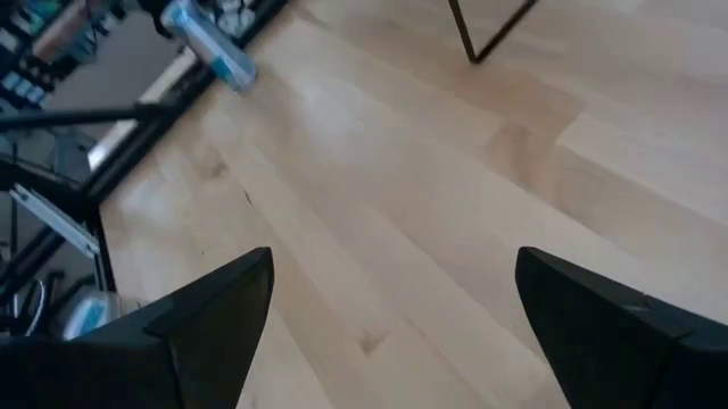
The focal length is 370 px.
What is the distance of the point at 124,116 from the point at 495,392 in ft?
2.143

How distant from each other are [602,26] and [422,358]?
0.332m

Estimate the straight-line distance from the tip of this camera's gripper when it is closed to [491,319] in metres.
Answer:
0.196

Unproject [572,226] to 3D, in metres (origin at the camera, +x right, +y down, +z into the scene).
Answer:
(0.156, 0.017, 0.273)

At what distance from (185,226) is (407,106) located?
33.5 cm

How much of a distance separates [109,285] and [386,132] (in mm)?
447

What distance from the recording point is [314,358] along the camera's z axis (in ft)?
1.071

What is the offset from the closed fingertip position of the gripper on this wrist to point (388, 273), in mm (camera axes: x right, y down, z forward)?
(13, 43, 219)

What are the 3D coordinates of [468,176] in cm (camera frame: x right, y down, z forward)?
(9.5, -2.5, 33.1)

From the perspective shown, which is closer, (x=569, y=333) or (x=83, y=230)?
(x=569, y=333)

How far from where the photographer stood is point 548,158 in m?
0.303

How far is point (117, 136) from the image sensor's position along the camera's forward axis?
68.9 centimetres

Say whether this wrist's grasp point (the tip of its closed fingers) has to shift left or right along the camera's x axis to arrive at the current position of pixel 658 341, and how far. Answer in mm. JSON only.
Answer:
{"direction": "right", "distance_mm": 40}

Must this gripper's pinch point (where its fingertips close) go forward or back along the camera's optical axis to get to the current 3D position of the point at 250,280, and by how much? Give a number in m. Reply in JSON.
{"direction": "back", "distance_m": 0.022}

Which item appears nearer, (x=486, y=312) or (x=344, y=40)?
(x=486, y=312)

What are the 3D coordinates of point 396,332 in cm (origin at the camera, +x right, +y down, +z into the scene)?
(2.8, 10.5, 30.2)

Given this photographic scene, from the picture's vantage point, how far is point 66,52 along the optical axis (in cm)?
158.8

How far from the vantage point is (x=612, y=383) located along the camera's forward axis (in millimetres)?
73

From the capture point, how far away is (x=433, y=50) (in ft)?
1.380

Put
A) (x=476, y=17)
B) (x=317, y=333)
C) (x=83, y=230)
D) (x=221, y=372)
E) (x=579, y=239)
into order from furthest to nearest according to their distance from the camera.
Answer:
1. (x=83, y=230)
2. (x=476, y=17)
3. (x=317, y=333)
4. (x=579, y=239)
5. (x=221, y=372)

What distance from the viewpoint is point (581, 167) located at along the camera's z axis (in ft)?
0.945

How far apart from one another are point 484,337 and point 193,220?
1.302 feet

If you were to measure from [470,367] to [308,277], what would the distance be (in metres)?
0.172

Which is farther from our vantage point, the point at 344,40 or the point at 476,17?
the point at 344,40

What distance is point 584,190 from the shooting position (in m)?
0.280

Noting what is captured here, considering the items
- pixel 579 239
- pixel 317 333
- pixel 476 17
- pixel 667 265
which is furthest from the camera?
pixel 476 17

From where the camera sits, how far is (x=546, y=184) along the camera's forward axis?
29.5cm
